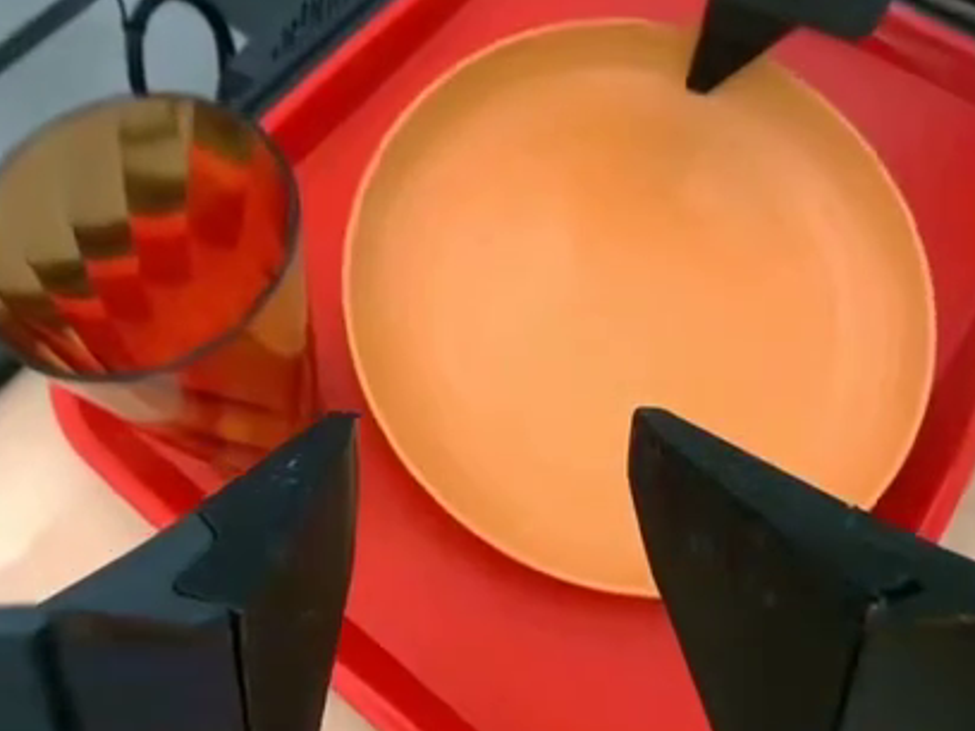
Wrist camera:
To measure how far the amber cup is from the gripper, holding the tape's zero end at the gripper, which way would the tape run as seen from the camera, right or left?
[1] right
[2] left
Answer:
2
In the camera image, if the gripper moves a little to the left, is it moving toward or away from the amber cup?
[1] away from
[2] toward
Answer:
2
Does the plate located at 634,242 appear somewhere other than right of the photo's centre?
[1] no
[2] yes
Answer:
1
